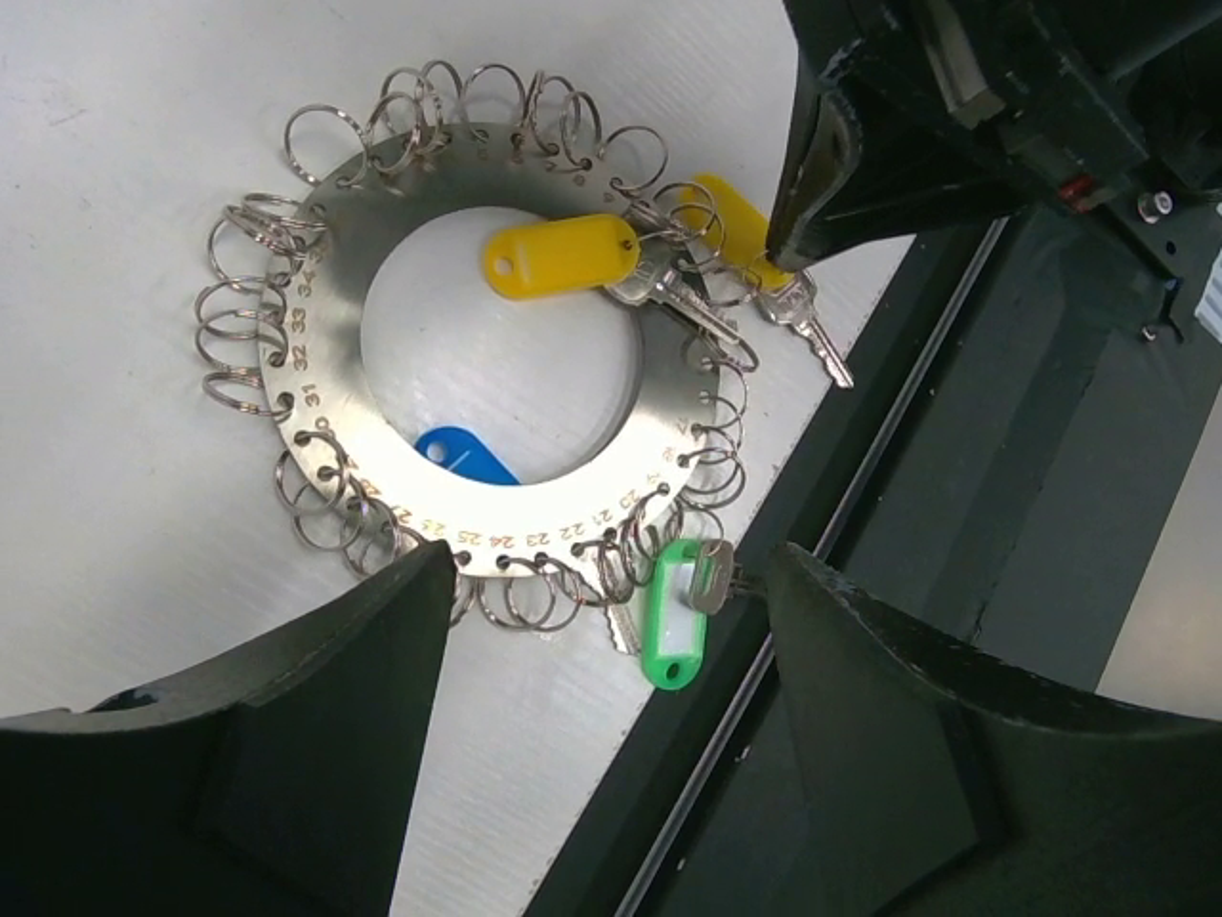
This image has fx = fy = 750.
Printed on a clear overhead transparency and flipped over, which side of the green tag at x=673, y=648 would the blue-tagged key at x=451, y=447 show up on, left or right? Right
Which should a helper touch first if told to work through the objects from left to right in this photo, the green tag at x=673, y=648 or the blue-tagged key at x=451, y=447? The blue-tagged key
